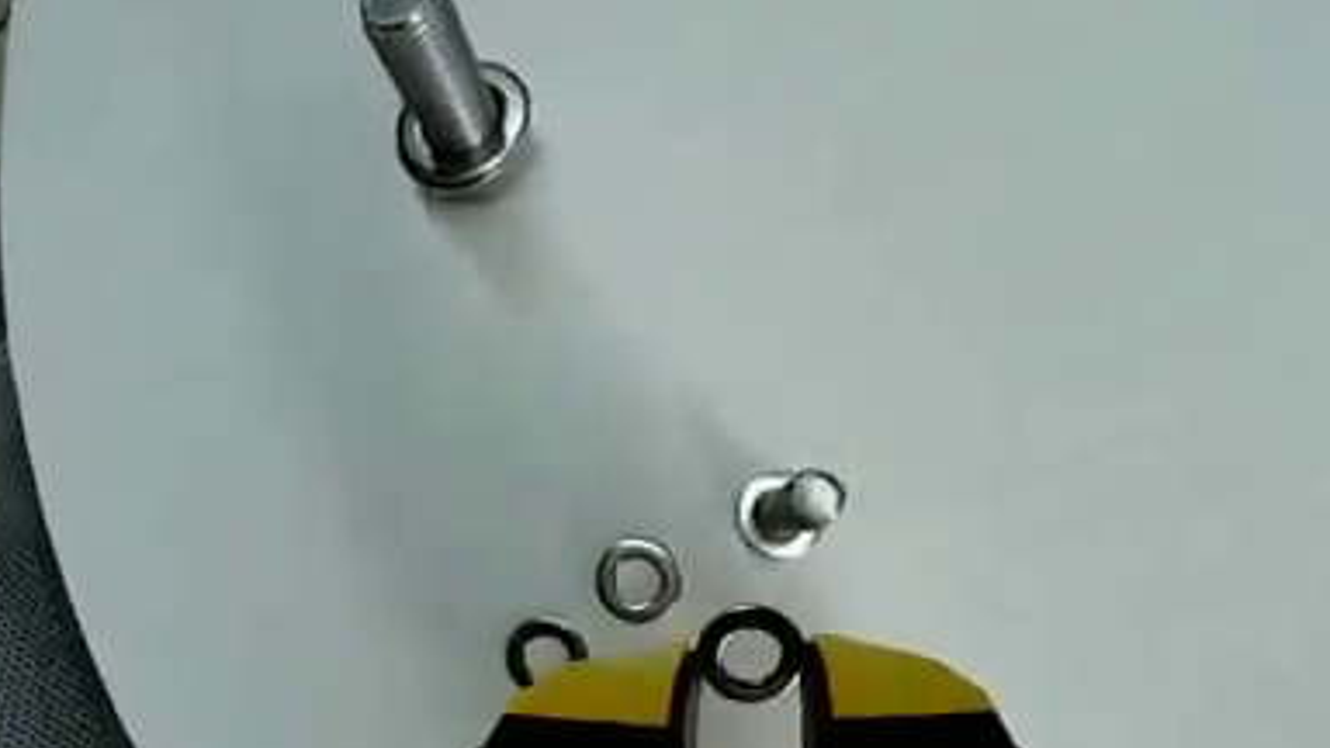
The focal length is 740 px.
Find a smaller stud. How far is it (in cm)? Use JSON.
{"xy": [791, 510], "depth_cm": 16.2}
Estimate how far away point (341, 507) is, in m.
0.161
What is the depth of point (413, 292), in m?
0.177
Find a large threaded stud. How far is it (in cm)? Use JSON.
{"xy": [445, 77], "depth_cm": 14.7}
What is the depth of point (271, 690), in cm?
14.5
